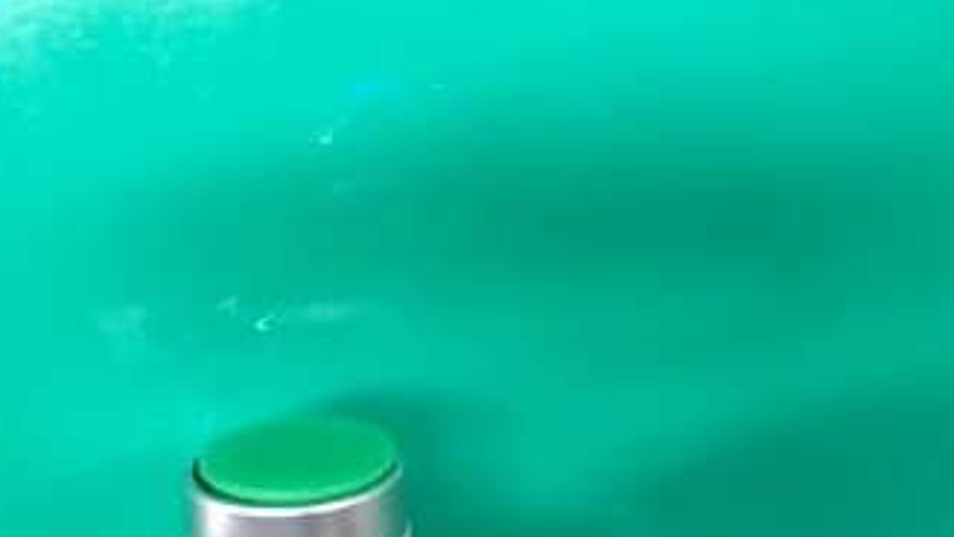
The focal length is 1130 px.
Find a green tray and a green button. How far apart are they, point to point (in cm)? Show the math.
Green tray: at (660, 30), depth ≈ 16.4 cm
Green button: at (299, 459), depth ≈ 13.9 cm
Offset in the image plane ≈ 7.7 cm
Depth offset = 16.4 − 13.9 = 2.5 cm
Distance = √(offset in the image plane² + depth offset²) = √(7.7² + 2.5²) = 8.1 cm
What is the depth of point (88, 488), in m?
0.177
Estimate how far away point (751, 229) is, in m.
0.169
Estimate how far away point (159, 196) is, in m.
0.169
